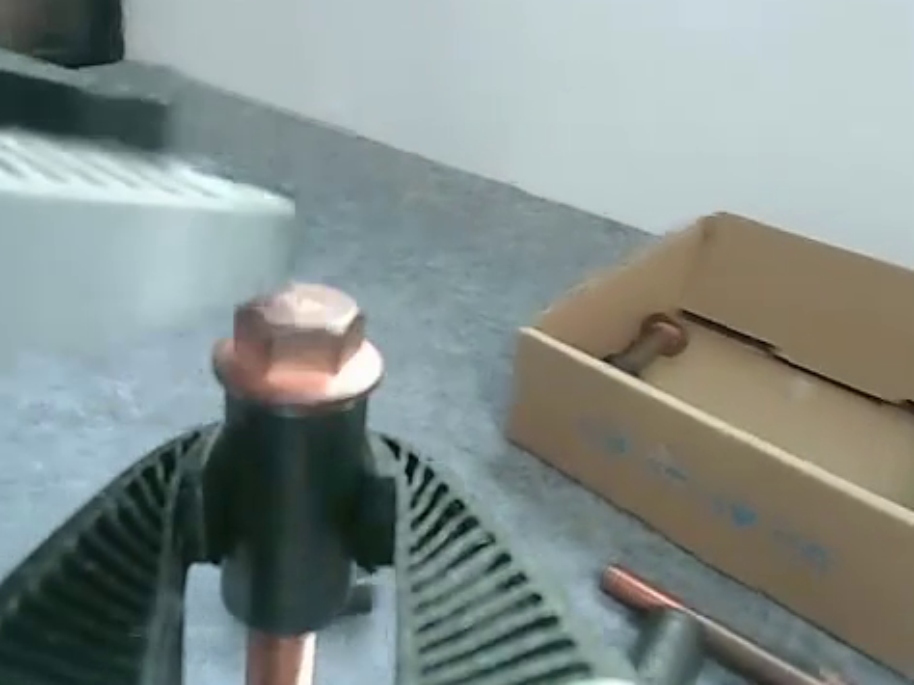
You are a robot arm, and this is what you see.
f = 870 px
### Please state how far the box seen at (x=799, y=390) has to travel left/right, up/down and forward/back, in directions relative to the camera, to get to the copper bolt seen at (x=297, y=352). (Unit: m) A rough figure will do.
left: 0.20, up: 0.04, back: 0.26

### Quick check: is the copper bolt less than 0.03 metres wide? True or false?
true

